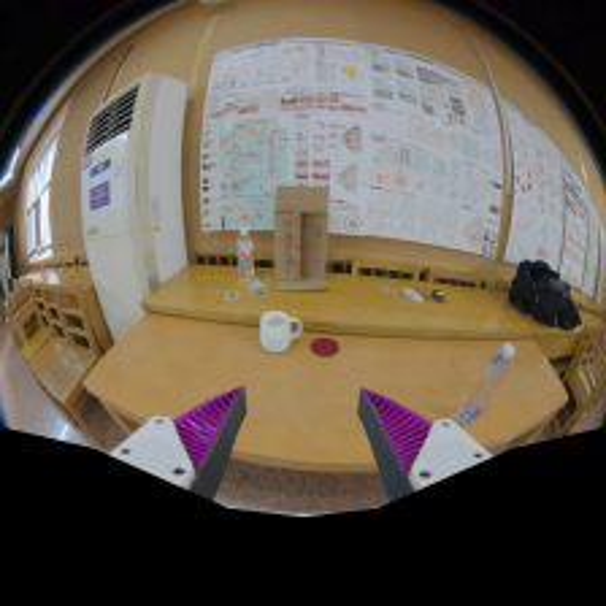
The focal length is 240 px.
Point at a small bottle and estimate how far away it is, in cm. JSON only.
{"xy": [488, 385], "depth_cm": 36.9}
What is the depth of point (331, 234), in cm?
111.3
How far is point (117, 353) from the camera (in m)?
0.602
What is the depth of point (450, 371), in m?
0.607
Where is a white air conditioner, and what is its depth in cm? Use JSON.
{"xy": [131, 166], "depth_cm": 62.8}
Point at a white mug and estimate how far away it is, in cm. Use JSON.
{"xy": [277, 331], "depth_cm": 63.9}
